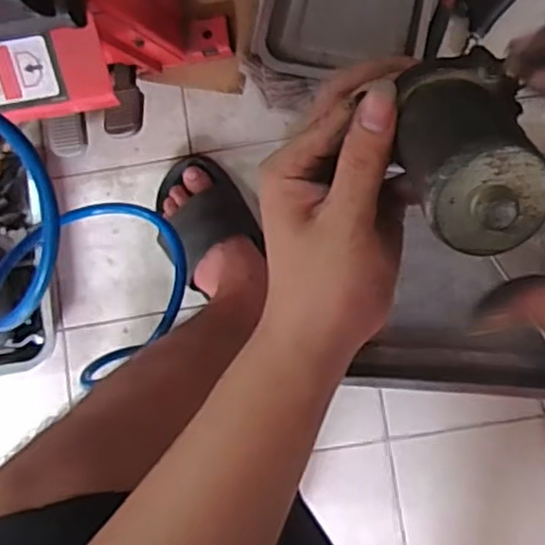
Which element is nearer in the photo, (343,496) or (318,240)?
(318,240)

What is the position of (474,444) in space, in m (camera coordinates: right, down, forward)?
(0.260, 0.215, 0.844)

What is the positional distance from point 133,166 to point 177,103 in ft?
0.351

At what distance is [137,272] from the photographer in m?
0.944

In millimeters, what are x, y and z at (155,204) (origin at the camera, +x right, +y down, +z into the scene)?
(-152, -95, 903)

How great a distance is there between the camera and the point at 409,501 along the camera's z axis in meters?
0.868

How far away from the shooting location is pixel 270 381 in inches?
12.26

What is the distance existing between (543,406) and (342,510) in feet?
0.927

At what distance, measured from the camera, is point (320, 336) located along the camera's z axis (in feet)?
0.975

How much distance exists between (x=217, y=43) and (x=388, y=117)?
0.648m

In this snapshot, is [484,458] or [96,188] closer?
[484,458]

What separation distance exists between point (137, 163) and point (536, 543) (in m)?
0.720

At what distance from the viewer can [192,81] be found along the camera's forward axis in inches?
34.58

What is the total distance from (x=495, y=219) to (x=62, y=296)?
0.825 m

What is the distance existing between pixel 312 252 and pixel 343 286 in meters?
0.020

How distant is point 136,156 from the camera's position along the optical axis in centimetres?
92.4

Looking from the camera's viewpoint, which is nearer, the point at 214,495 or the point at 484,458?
the point at 214,495

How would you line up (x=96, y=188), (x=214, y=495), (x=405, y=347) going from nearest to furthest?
(x=214, y=495) → (x=405, y=347) → (x=96, y=188)

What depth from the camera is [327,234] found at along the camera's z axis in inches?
11.11

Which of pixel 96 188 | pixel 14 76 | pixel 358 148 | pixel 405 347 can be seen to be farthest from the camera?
pixel 96 188

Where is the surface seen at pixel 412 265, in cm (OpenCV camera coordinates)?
(17.4, -0.9, 80.0)

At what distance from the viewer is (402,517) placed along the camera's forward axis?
2.865 feet

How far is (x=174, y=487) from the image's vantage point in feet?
1.048
